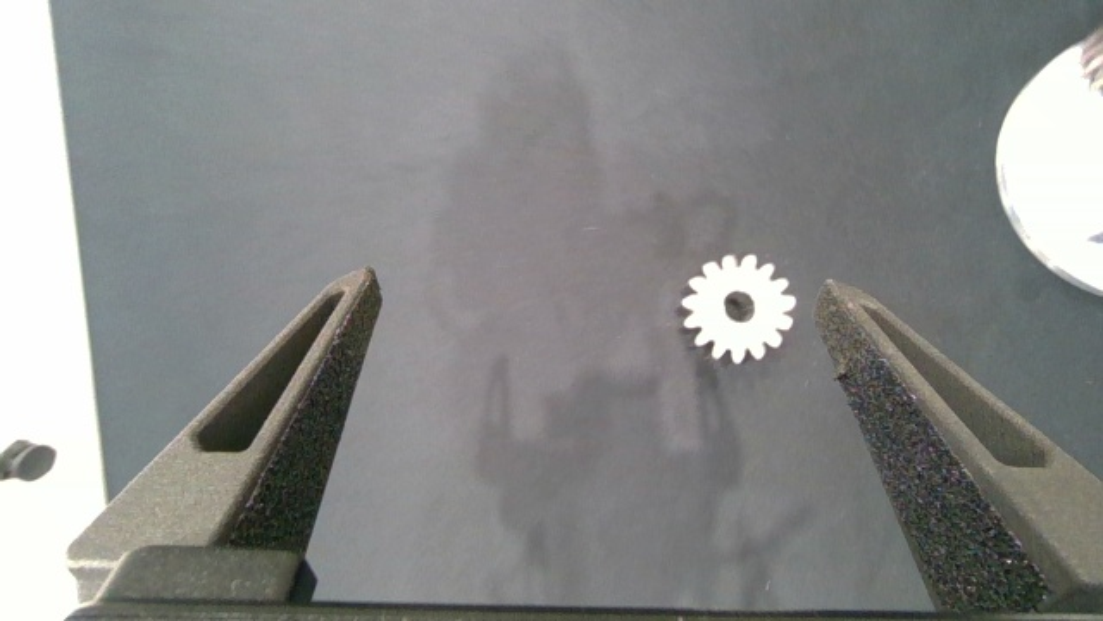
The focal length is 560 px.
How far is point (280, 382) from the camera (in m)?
0.094
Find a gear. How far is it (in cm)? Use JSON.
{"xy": [736, 302], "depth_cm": 27.0}
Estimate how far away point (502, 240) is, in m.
0.307
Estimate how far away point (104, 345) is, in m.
0.321
